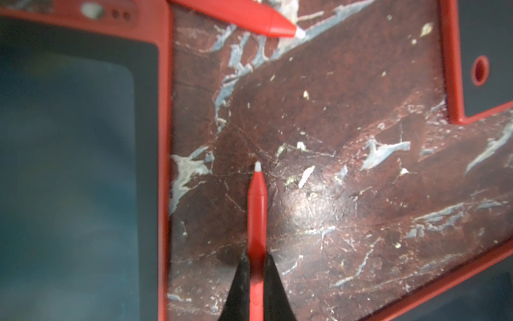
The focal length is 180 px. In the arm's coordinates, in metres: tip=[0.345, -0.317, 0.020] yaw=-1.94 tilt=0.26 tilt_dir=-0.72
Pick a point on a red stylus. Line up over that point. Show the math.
Red stylus: at (253, 16)
Where the gripper would land: (255, 258)
Error right in the picture ~ 0.000 m
Error up in the picture ~ 0.105 m
Picture right, in the arm's axes = (cos(yaw), sin(yaw)) = (cos(-1.94), sin(-1.94)) = (-0.361, -0.933)
Picture up, in the arm's axes = (-sin(yaw), cos(yaw)) = (0.933, -0.361)
Move = error right * picture right + error up * picture up = 0.000 * (-0.361, -0.933) + 0.105 * (0.933, -0.361) = (0.098, -0.038) m
New position = tip + move = (0.345, -0.317) + (0.098, -0.038) = (0.443, -0.355) m
Length of the move = sqrt(0.098**2 + (-0.038)**2) = 0.105 m
Lined up to begin with (within 0.02 m)? 0.105 >= 0.02, so no
